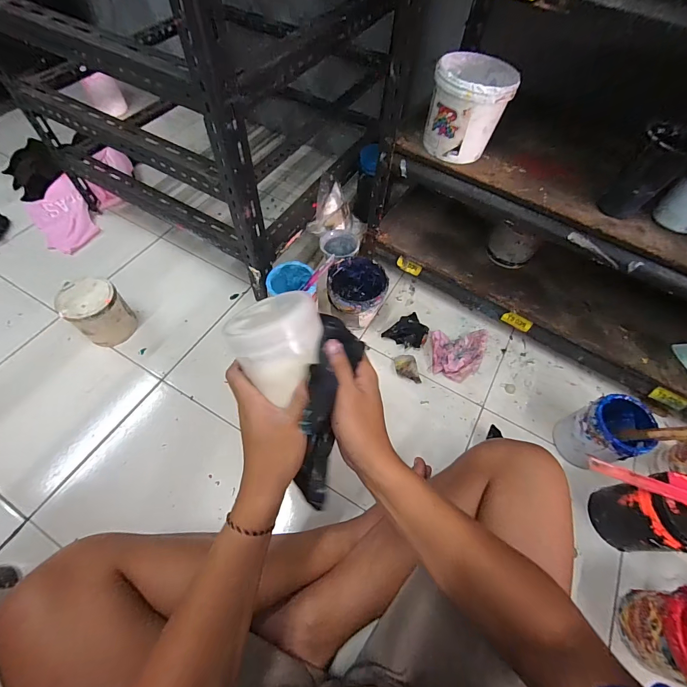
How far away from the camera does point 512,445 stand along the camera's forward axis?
0.496 meters

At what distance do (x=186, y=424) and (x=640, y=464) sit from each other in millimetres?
911

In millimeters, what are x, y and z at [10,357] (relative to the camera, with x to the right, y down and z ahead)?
(-702, 29, 738)

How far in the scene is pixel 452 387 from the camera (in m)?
0.762

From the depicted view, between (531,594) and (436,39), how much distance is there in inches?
39.36

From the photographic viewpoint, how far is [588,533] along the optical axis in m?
0.636

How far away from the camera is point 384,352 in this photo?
0.796 m

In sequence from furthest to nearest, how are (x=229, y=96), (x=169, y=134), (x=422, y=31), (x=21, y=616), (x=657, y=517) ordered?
(x=169, y=134), (x=422, y=31), (x=657, y=517), (x=229, y=96), (x=21, y=616)

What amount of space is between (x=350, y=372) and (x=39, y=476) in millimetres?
673

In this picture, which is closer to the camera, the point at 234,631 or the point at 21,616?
the point at 234,631

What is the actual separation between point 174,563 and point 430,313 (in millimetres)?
691

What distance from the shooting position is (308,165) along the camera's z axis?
3.814 feet

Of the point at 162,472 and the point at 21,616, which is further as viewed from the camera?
the point at 162,472

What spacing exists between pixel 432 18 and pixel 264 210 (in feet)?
1.922

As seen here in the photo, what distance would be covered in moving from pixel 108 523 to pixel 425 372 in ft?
2.156

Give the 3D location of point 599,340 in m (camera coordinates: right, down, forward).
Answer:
(0.559, -0.007, 0.764)

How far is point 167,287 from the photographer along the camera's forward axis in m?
0.843

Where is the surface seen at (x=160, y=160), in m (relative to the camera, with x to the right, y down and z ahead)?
(-0.329, -0.329, 0.628)

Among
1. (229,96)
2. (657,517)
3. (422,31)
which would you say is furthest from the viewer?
(422,31)

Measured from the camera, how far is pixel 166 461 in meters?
0.652

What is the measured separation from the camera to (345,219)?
88.3 cm

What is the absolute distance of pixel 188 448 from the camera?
0.663 metres

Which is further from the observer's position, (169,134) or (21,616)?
(169,134)
